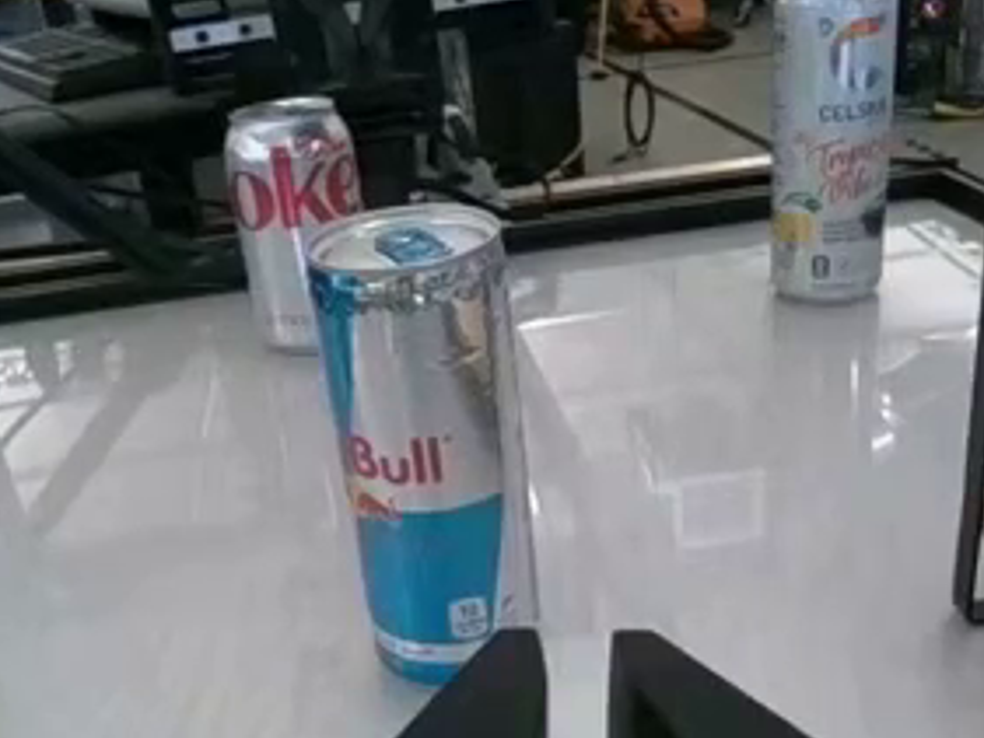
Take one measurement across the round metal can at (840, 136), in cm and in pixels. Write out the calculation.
True size ≈ 5.7 cm
Edges: (774, 134), (890, 138)
Size in pixels = √((890 - 774)² + (138 - 134)²) = 116 px
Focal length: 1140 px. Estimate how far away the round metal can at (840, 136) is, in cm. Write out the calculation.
Distance from the camera = focal length · true size / size in pixels = 1140 · 5.7 / 116 = 56.0 cm
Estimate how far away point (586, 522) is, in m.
0.43
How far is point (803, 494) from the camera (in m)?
0.44
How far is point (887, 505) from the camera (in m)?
0.42
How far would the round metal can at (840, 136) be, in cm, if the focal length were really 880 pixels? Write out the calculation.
Distance from the camera = focal length · true size / size in pixels = 880 · 5.7 / 116 = 43.2 cm
